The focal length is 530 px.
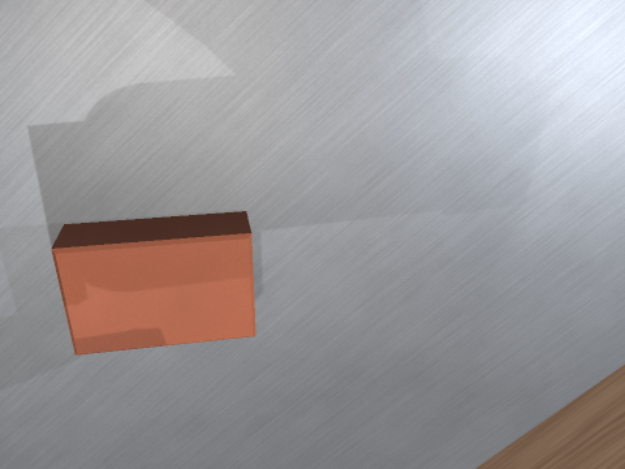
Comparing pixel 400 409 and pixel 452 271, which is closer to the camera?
pixel 452 271

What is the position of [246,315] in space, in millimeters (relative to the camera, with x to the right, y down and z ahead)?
(-21, 25, 164)

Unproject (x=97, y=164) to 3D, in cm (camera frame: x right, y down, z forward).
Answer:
(-6.4, -2.1, 15.3)

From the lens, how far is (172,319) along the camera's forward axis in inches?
6.26

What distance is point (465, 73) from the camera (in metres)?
0.165

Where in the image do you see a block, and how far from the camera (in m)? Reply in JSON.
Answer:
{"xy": [156, 280], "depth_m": 0.152}

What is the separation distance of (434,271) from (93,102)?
12.7 centimetres

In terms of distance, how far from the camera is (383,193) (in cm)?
17.7

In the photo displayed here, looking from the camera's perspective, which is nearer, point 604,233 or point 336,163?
point 336,163

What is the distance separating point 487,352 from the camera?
8.55 inches

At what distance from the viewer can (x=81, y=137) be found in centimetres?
14.9

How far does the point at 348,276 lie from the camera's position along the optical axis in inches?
7.40

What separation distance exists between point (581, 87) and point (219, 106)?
0.116 metres

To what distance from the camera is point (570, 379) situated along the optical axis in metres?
0.234

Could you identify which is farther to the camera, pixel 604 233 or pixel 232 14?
pixel 604 233

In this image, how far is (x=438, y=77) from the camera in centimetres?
16.4

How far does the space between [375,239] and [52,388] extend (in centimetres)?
12.6

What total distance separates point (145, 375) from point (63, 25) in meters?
0.119
